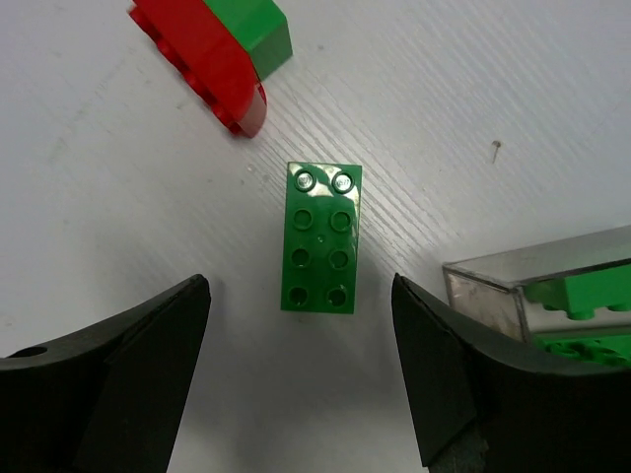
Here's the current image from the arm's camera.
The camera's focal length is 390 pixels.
Is the perpendicular distance from the green lego located at (322, 191) to the gripper's pointing axis at most 3 centimeters? Return a boolean.
true

Picture-wise, does getting the green lego located at (322, 191) to the red lego located at (184, 30) require moving it down or up?
up

In this image, would the red lego located at (184, 30) be right or left of the green lego located at (322, 191)?
left

If the gripper were moved 3 centimeters forward, would its fingertips pass beyond the red lego located at (184, 30)? Return a boolean.
false

